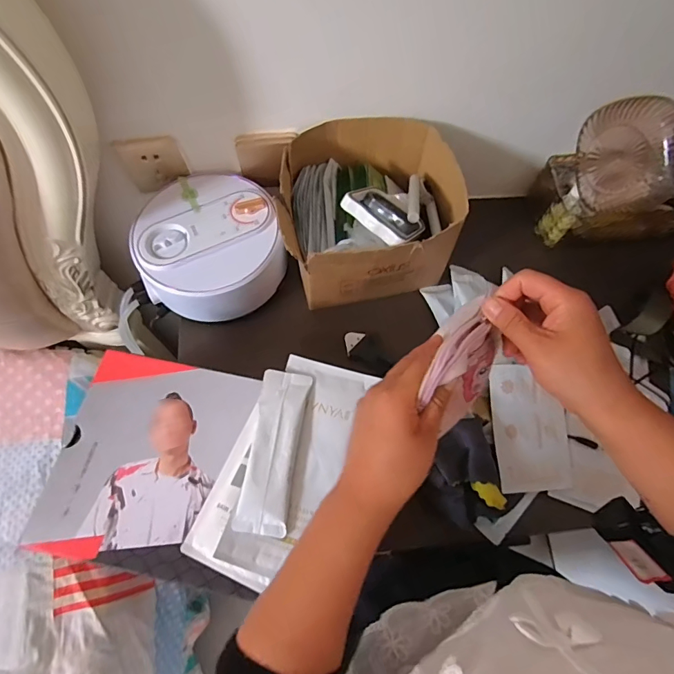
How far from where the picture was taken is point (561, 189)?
25.72 inches

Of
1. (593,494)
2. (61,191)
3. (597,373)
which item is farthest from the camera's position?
(593,494)

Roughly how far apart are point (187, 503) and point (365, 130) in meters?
0.506

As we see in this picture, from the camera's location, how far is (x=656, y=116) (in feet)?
1.903

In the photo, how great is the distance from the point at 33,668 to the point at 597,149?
1.124m

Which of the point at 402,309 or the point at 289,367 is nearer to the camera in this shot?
the point at 289,367

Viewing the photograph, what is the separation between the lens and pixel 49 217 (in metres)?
0.493

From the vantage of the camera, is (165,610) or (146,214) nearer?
(146,214)

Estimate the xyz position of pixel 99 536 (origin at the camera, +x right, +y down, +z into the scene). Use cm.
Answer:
(-22.7, 19.1, 40.4)

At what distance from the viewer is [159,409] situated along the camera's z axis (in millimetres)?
457

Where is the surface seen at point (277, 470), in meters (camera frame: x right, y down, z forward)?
(-0.059, 0.131, 0.415)

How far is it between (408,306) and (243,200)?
0.279m

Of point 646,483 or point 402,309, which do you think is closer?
point 646,483

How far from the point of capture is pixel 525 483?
1.689 feet

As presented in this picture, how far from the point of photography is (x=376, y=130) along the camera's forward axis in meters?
0.573

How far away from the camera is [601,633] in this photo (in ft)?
0.777

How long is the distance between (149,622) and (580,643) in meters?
0.829

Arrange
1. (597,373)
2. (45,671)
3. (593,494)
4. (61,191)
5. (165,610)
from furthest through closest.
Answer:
(165,610) > (45,671) > (593,494) > (61,191) > (597,373)

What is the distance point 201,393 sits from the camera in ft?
1.513

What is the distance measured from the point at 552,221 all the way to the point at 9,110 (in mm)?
683

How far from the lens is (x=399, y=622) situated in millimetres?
348

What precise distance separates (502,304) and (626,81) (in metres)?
0.620

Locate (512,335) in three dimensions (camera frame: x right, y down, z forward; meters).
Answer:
(0.135, -0.001, 0.324)
